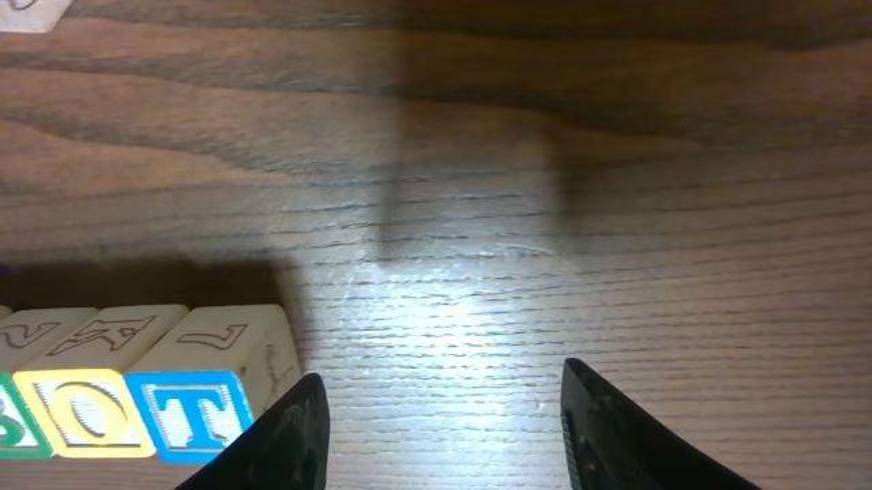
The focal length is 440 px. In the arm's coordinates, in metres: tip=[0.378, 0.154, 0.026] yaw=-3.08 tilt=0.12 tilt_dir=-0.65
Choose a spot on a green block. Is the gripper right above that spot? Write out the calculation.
Green block: at (25, 444)
Spot straight below the gripper: (443, 321)
Offset right in the image ≈ -0.111 m
Offset up in the image ≈ -0.027 m
Image right, in the arm's axes = (cos(yaw), sin(yaw)) = (cos(-3.08), sin(-3.08)) = (-0.998, -0.062)
Image up, in the arm's axes = (-sin(yaw), cos(yaw)) = (0.062, -0.998)
Move = offset right × image right + offset up × image up = -0.111 × (-0.998, -0.062) + (-0.027) × (0.062, -0.998) = (0.109, 0.034) m
Goal = tip + move = (0.378, 0.154) + (0.109, 0.034) = (0.487, 0.188) m
Length of the move = √(0.109² + 0.034²) = 0.114 m
Lined up (within 0.02 m)? 0.114 ≥ 0.02, so no
